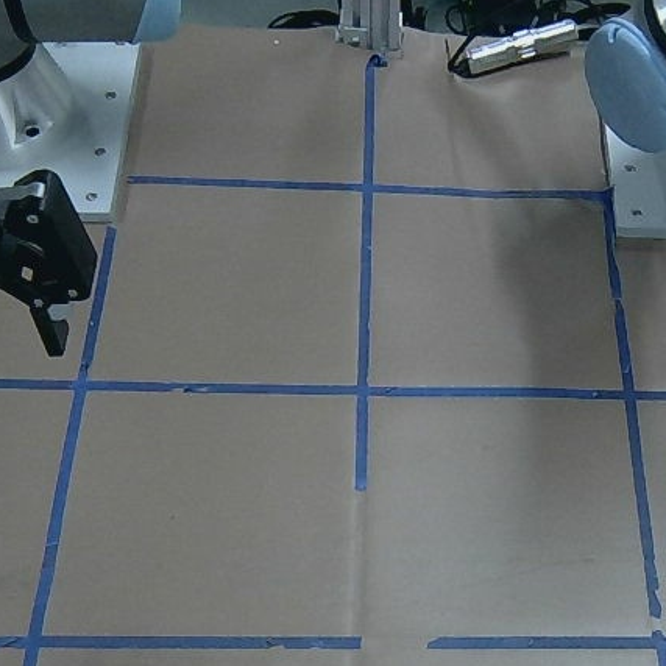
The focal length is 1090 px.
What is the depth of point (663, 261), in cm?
106.1
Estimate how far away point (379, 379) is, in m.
0.979
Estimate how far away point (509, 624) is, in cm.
86.6
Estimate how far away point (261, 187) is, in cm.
108.9
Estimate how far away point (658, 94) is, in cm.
87.9
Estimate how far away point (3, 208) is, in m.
0.489
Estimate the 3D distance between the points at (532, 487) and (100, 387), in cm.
39.0
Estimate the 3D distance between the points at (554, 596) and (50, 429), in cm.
45.4
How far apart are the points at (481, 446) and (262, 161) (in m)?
0.395
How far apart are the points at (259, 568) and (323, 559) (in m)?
0.052
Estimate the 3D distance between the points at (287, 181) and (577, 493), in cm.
44.4
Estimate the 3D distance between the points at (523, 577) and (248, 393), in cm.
29.4
